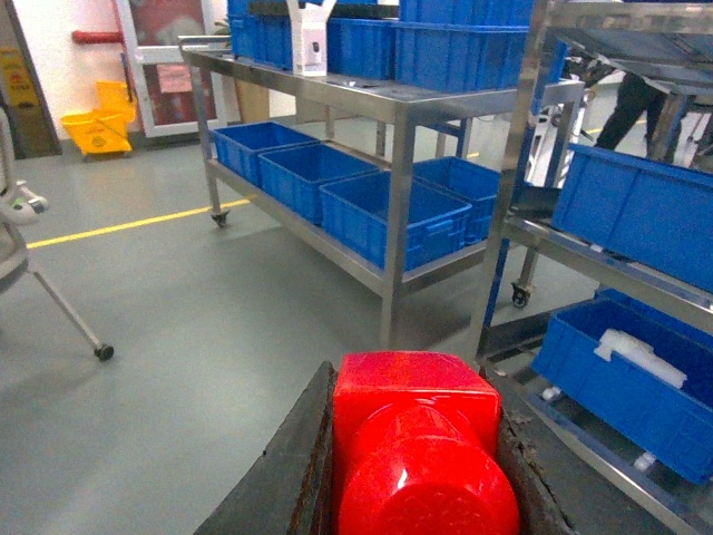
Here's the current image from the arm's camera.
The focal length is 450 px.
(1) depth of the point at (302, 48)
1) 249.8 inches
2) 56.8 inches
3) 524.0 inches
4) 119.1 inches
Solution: 2
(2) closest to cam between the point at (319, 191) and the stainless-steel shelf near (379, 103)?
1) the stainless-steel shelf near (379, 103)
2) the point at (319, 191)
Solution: 1
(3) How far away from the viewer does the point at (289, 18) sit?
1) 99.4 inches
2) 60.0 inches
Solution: 2
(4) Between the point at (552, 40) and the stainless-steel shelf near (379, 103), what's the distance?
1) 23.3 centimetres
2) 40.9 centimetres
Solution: 2
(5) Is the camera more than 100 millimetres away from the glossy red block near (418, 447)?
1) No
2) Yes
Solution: 1
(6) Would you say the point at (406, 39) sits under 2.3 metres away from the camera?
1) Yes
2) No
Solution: 1
